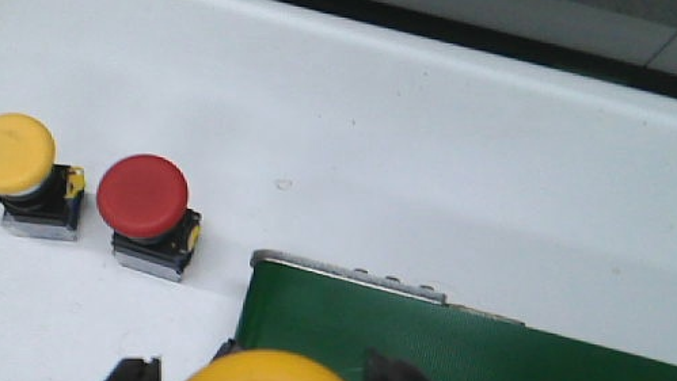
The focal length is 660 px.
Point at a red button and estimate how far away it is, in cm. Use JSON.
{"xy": [141, 199], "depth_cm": 27.5}
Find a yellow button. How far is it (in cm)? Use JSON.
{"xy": [8, 152], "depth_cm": 28.1}
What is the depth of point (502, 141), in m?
0.374
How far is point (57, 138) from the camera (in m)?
0.366
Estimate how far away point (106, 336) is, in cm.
33.0
